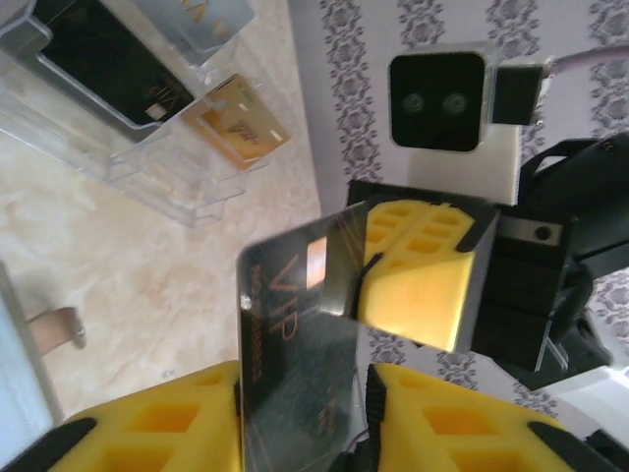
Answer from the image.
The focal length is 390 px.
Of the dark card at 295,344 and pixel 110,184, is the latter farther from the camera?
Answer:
Yes.
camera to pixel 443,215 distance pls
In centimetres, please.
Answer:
15.0 centimetres.
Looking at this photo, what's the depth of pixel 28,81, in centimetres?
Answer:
22.6 centimetres.
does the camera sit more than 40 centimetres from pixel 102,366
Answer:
No.
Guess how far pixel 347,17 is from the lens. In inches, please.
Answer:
26.5 inches.
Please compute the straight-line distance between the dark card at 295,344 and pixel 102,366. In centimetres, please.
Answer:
22.3 centimetres.
